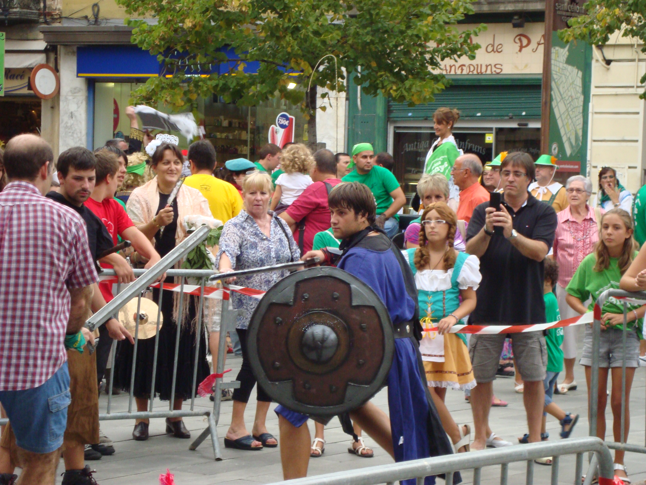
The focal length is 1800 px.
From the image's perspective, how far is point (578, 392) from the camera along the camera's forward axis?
16.9m

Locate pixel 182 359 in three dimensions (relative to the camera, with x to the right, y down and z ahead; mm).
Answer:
(-1017, 851, 13070)

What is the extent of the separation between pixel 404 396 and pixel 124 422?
5543 millimetres

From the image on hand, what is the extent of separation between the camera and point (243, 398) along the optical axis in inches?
496

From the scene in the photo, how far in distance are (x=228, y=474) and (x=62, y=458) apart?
56.4 inches

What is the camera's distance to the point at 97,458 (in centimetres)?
1178

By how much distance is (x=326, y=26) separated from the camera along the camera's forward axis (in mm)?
26266

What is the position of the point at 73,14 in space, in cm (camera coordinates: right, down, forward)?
(-567, -517, 4087)

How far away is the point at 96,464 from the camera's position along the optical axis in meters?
11.6

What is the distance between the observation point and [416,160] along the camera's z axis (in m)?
37.0

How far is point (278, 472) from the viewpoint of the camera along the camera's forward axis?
37.4ft

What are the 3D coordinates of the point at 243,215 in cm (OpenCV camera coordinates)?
(-56, -19, 1279)

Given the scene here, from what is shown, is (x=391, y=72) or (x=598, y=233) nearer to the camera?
(x=598, y=233)

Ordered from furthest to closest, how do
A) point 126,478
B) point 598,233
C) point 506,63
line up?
point 506,63 > point 598,233 > point 126,478

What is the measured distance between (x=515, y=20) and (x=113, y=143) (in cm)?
1738

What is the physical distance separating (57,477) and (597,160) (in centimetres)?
2477

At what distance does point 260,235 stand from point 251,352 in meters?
4.60

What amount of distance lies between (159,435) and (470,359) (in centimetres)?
252

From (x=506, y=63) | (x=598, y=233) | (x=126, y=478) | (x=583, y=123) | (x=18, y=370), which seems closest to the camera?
(x=18, y=370)

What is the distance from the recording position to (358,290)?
26.6 ft

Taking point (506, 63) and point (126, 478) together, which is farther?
point (506, 63)

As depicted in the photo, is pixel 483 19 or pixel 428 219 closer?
pixel 428 219

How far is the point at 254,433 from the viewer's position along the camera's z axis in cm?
1278
